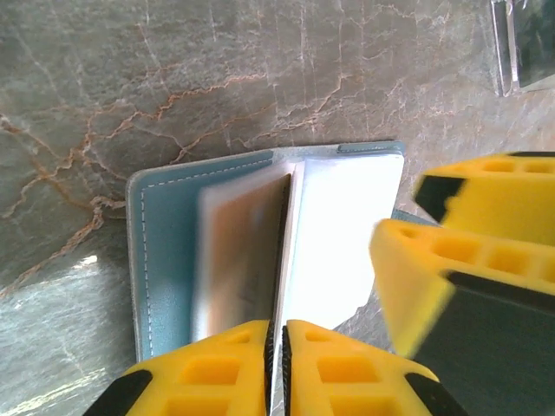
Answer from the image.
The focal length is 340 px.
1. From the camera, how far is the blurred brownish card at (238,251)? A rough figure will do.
13 cm
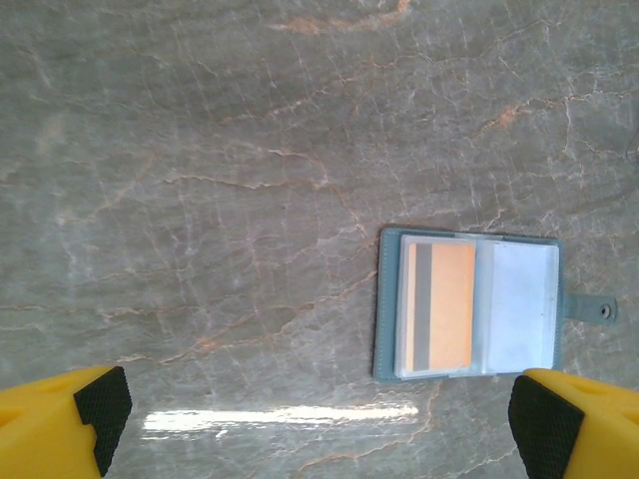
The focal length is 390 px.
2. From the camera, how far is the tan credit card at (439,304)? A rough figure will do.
27 cm
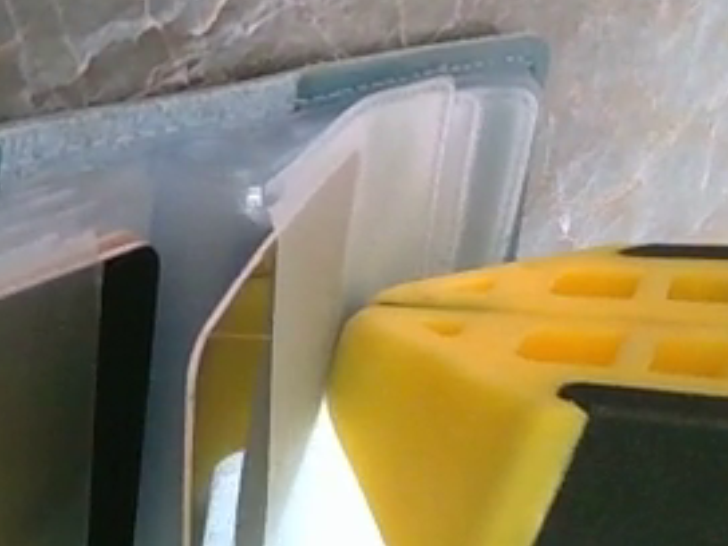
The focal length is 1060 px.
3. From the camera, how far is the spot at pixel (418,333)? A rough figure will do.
12 cm
